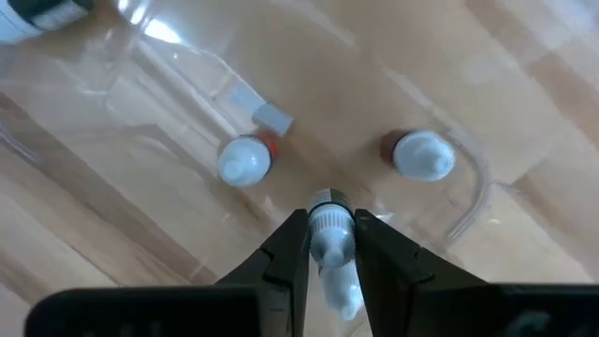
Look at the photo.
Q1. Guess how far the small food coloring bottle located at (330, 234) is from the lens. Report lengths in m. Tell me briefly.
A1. Looks like 0.097 m.

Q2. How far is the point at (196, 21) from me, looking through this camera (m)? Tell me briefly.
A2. I'd estimate 0.140 m.

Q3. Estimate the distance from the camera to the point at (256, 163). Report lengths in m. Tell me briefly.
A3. Somewhere near 0.105 m.

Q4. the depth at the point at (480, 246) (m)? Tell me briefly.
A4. Roughly 0.152 m.

